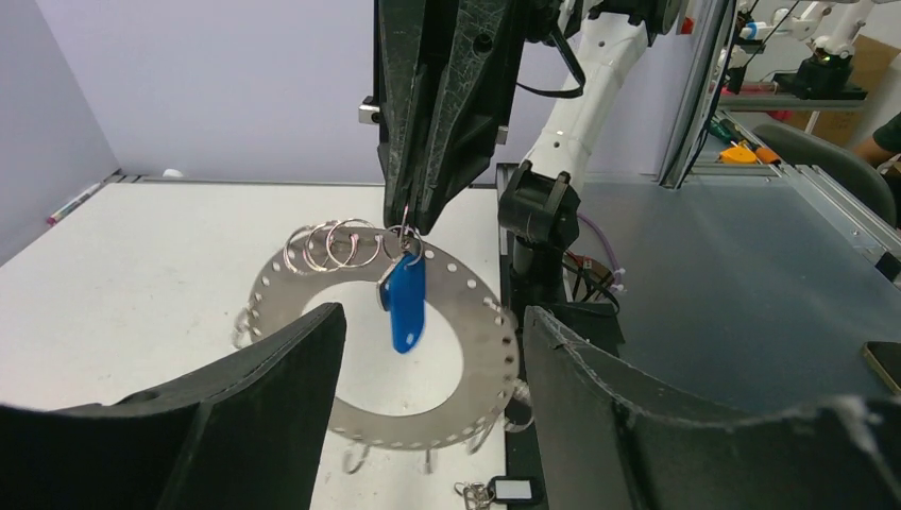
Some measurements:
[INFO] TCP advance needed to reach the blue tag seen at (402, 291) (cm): 2.3
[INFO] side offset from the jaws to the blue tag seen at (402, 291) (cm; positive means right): -1.3
